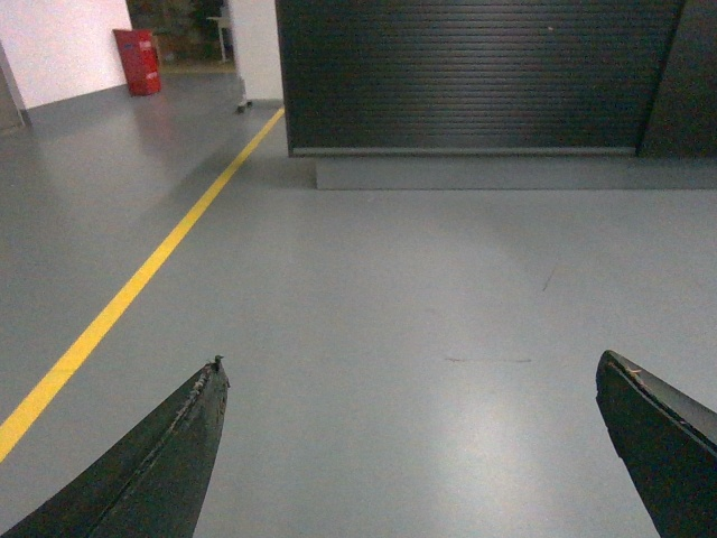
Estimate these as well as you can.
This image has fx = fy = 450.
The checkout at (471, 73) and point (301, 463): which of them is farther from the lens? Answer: checkout at (471, 73)
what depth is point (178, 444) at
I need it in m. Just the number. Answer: 0.079
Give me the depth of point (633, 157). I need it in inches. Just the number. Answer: 67.6
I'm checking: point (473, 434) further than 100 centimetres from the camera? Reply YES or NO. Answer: NO
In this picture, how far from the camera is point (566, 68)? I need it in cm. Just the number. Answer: 158.5
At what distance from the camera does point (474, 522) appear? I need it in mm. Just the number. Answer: 658
